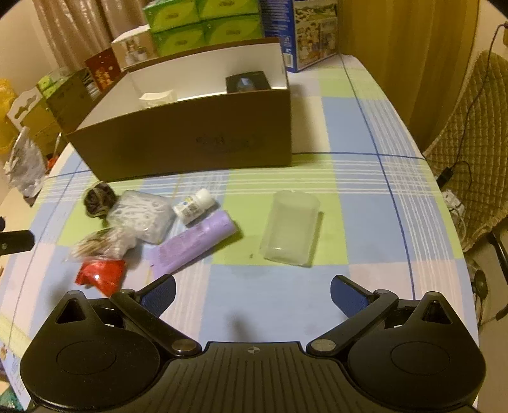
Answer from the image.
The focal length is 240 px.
1. Quick check: width of the purple tube located at (194, 245)?
A) 3.8 cm
B) 7.5 cm
A)
2. Can you tell how far the purple tube located at (194, 245) is from the camera?
A) 15.5 cm
B) 9.1 cm
C) 26.5 cm
C)
